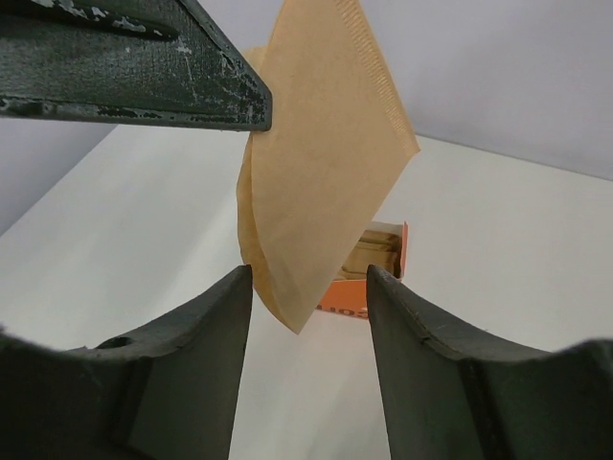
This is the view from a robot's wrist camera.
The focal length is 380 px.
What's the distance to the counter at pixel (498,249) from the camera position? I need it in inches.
About 18.5 in.
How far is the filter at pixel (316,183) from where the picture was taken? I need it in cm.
About 13.5 cm.
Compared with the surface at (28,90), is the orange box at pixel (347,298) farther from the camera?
Yes.
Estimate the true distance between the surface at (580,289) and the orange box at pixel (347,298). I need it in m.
About 0.289 m.
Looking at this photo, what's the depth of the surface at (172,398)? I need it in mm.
About 65 mm.
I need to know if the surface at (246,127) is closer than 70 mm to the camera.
No.
